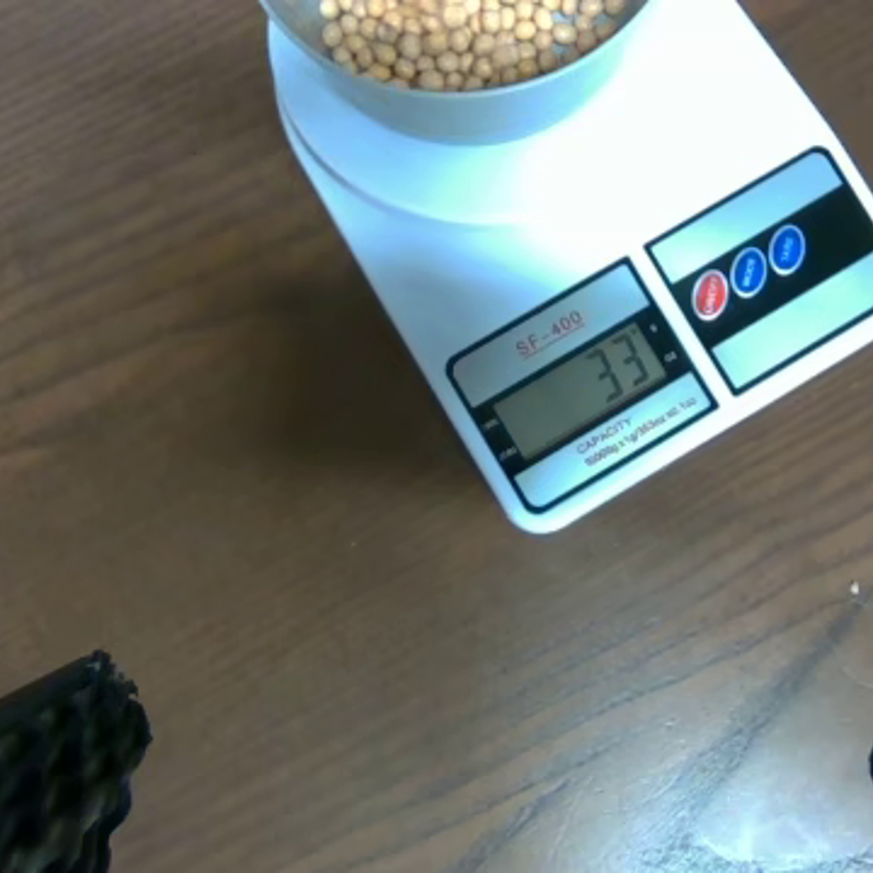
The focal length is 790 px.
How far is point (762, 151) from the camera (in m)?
0.250
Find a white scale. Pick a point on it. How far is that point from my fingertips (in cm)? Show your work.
Where the fingertips would meet: at (504, 716), depth ~ 9.5 cm
White scale: at (634, 265), depth ~ 24.6 cm
Ahead = object depth - fingertip depth = 24.6 - 9.5 = 15.1 cm
Right of the fingertips ~ 3.9 cm
Down from the fingertips ~ -8.8 cm
Distance = sqrt(ahead**2 + right**2 + down**2) = sqrt(15.1**2 + 3.9**2 + (-8.8)**2) = 17.9 cm
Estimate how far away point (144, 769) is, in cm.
24.8
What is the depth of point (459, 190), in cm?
23.6
